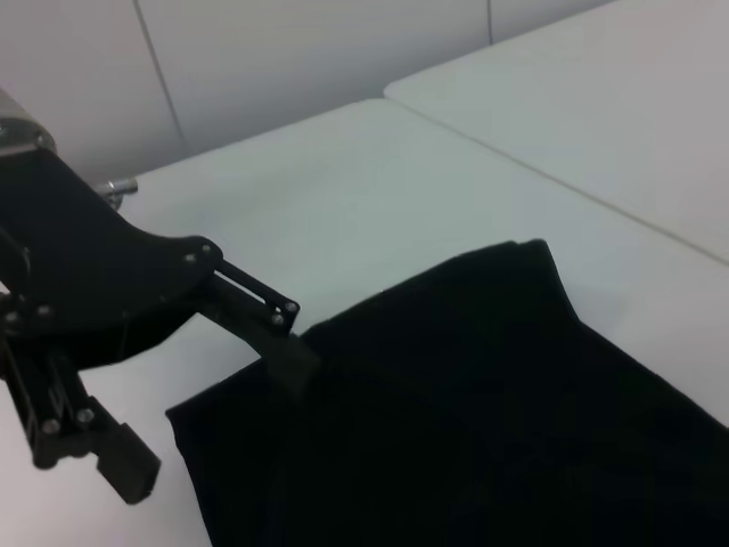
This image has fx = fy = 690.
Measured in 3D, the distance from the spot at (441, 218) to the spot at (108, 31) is 0.393 meters.
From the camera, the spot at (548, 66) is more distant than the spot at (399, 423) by 0.385 meters.
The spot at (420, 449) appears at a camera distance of 0.347 meters.
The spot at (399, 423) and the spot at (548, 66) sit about 0.519 meters from each other.
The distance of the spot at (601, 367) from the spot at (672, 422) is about 0.047 meters.
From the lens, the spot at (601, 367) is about 0.372 meters away.
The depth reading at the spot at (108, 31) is 0.677 meters.
